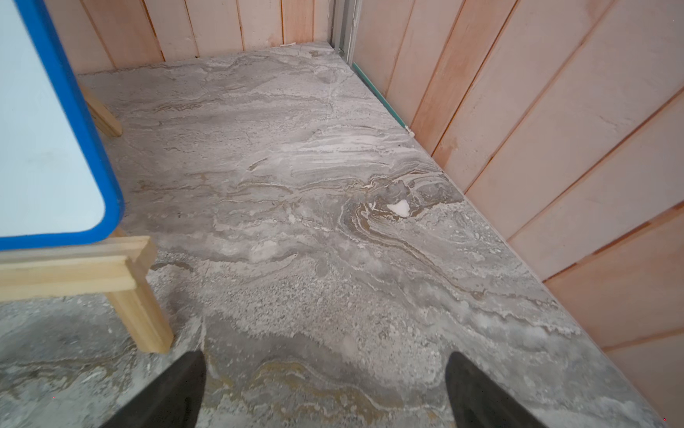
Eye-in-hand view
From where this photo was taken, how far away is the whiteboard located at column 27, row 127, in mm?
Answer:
87
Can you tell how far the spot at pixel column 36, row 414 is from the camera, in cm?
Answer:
13.7
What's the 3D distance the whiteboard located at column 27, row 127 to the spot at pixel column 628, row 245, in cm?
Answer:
35.3
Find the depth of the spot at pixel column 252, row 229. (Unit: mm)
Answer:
226
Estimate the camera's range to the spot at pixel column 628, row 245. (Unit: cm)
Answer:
20.9
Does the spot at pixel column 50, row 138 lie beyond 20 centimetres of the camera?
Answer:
no
